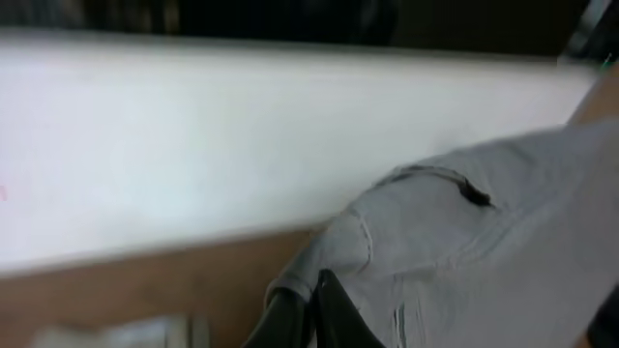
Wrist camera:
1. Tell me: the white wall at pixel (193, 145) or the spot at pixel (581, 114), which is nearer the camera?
the white wall at pixel (193, 145)
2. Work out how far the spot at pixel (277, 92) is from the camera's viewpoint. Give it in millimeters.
about 529 mm
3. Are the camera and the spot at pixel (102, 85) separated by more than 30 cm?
yep
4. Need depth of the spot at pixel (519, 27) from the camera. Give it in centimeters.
about 68.3 cm
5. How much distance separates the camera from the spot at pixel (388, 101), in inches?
about 24.4 in
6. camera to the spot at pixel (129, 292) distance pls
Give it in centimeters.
about 53.5 cm
